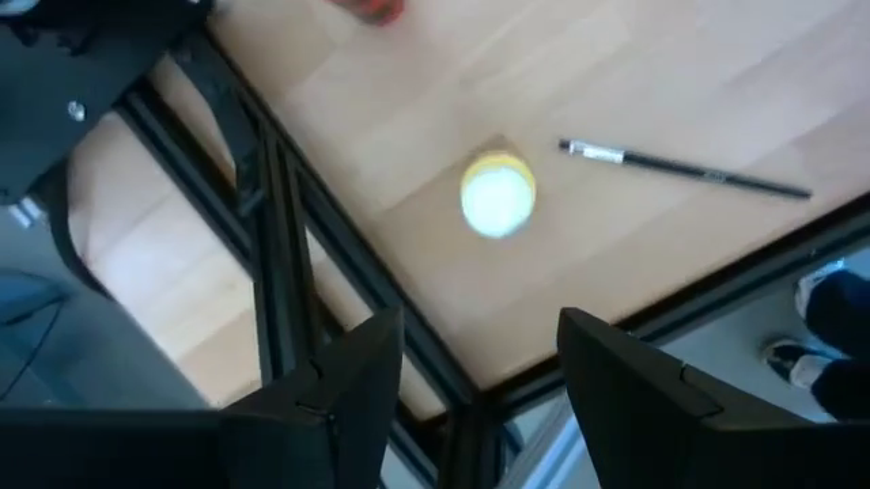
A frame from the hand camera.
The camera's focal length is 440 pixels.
To have a horizontal scan of the image reach the black frame rail located at (272, 203) before the dark brush located at (684, 166), should it begin at the right or left edge?
left
If the yellow-capped bottle located at (498, 197) were turned to face away from the black frame rail located at (272, 203), which way would it face in the image, left or right?
right
Splitting the picture with one vertical line so the yellow-capped bottle located at (498, 197) and the dark brush located at (684, 166) land on different sides, which side gets the dark brush located at (684, 166): right or left?
right
